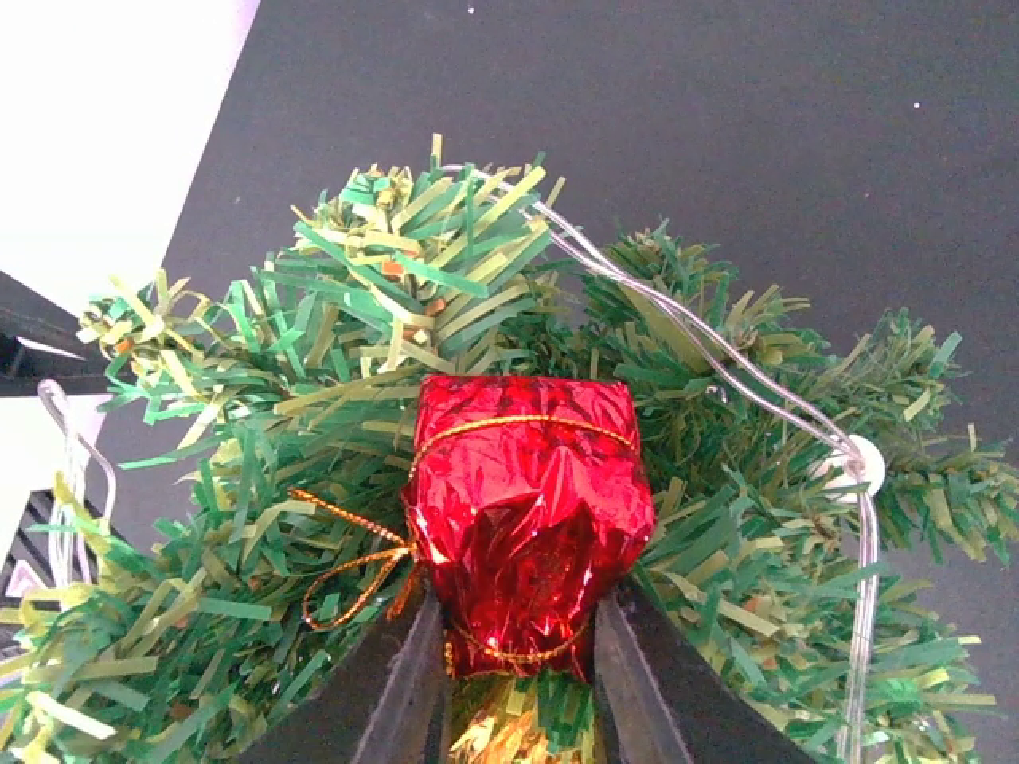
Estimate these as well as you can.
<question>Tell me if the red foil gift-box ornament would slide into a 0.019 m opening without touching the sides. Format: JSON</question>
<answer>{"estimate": false}</answer>
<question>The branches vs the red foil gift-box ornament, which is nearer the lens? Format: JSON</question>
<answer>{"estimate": "red foil gift-box ornament"}</answer>
